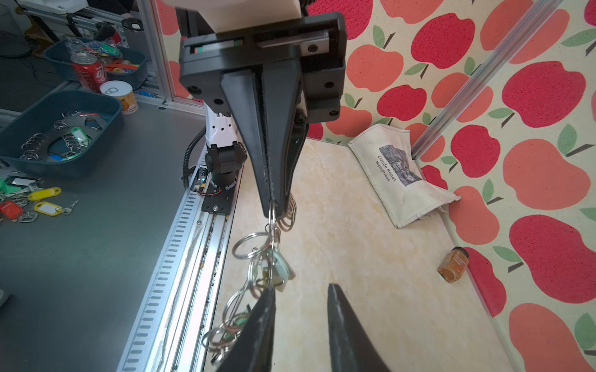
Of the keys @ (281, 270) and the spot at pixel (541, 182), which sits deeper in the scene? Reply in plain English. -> The spot at pixel (541, 182) is further away.
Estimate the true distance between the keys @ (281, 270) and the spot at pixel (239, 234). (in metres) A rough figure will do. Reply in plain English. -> They're about 0.43 m apart.
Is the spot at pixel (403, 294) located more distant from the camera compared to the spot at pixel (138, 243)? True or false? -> True
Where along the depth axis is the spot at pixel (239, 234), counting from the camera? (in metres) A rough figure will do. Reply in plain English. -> The camera is 0.52 m from the spot at pixel (239, 234).
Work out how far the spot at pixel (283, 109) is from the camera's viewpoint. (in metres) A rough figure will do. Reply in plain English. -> Around 0.12 m.
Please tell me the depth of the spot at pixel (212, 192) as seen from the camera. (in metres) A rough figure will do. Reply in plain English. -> About 0.56 m.
